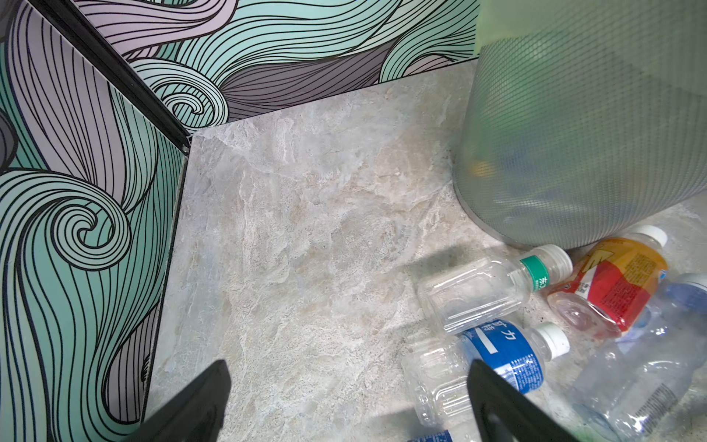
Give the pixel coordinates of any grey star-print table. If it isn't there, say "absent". absent
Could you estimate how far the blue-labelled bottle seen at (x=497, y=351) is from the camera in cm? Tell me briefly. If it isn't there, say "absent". Roughly 23.3 centimetres from the viewpoint.
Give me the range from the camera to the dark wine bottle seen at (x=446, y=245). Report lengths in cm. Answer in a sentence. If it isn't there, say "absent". absent
